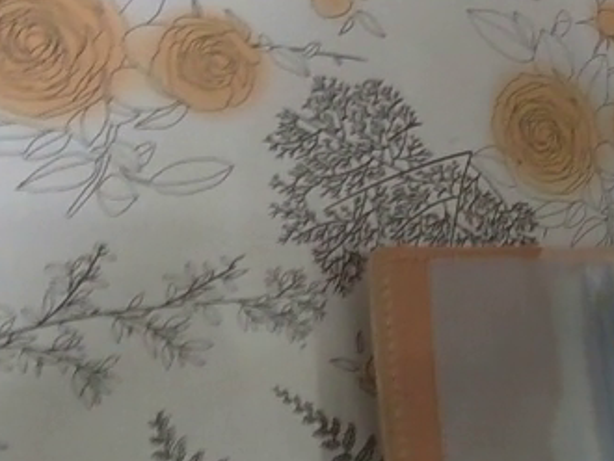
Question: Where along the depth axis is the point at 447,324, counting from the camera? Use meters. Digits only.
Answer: 0.192

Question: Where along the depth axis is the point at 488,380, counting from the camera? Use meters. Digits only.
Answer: 0.194

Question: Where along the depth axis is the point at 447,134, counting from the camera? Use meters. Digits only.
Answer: 0.207

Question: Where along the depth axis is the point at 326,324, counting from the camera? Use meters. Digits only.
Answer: 0.186

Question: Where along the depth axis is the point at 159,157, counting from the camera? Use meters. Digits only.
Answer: 0.177

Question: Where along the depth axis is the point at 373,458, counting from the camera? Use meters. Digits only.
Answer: 0.184

